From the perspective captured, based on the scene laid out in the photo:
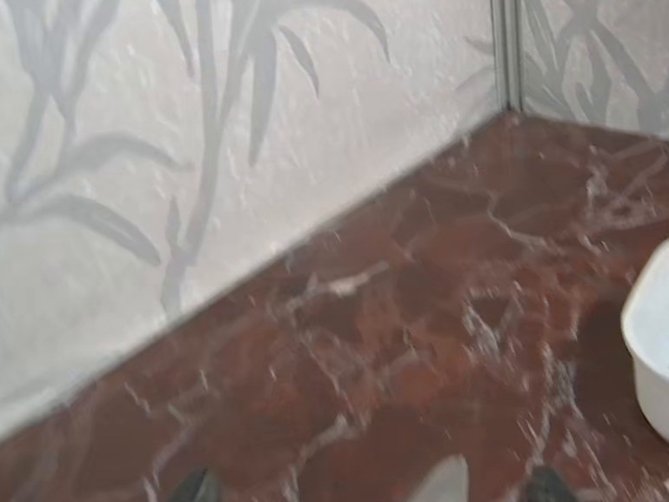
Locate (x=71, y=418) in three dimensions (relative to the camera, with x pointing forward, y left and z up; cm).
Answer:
(51.9, 21.3, -12.4)

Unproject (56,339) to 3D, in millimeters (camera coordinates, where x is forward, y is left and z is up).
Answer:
(568, 250, -71)

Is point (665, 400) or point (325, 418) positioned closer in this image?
point (665, 400)

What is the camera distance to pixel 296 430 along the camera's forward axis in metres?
0.459

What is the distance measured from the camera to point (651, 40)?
28.80 inches

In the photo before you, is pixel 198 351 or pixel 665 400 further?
pixel 198 351

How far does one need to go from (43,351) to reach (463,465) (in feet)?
1.261

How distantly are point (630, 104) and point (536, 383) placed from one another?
0.528 metres

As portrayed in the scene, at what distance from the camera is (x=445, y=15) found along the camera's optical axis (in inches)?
31.40

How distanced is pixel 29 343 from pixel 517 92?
0.734 metres

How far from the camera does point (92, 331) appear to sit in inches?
23.10

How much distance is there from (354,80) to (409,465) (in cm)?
45.3

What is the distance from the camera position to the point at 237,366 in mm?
528

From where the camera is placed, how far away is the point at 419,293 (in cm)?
55.6

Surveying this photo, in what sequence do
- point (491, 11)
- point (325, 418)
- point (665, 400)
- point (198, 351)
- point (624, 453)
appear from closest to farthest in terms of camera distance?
1. point (665, 400)
2. point (624, 453)
3. point (325, 418)
4. point (198, 351)
5. point (491, 11)

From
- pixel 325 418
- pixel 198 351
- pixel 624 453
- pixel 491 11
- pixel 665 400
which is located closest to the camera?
pixel 665 400

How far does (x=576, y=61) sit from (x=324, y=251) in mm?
488

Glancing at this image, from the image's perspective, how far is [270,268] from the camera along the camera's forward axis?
25.29 inches

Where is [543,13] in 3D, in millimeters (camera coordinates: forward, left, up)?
(826, -316, 334)

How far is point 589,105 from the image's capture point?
0.843 metres

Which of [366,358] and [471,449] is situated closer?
[471,449]

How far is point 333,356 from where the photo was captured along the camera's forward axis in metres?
0.514

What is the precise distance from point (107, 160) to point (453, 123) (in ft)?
1.644
